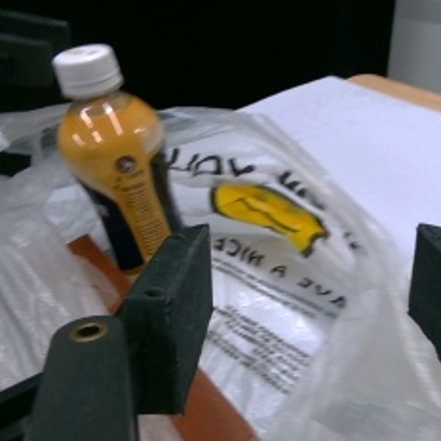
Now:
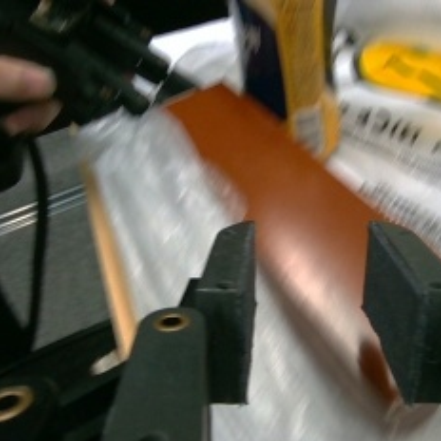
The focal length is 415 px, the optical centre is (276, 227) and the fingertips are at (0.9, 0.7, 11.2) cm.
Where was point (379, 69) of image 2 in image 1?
[230, 206]
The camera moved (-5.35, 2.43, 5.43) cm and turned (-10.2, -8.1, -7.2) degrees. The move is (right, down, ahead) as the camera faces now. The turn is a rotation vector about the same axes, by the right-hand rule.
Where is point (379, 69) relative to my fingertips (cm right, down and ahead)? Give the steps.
Match in image 1: (230, 206)
Lens distortion: small
With the camera's turn undone = (230, 206) rotated by (10.2, 8.1, 7.2) degrees = (296, 129)
Parallax in x = 296 - 379 = -83 px
Pixels from centre = 296 - 276 = 20 px
Depth = (focal length × move right - pixels from centre × move ahead) / parallax = (415 × (-5.35) - 20 × 5.43) / (-83) = (-2220.25 - 108.6) / (-83) = -2328.85 / (-83) = 28.1 cm
Right of the camera = (x - centre x) × depth / focal length = (379 - 276) × 28.1 / 415 = 7.0 cm
Down from the camera = (y - centre y) × depth / focal length = (69 - 227) × 28.1 / 415 = -10.7 cm
From the fingertips = (right, down, depth) - fingertips = (7.0, -10.7, 28.1) - (0.9, 0.7, 11.2) = (6.1, -11.4, 16.9) cm
Is that point where the fingertips would close? no
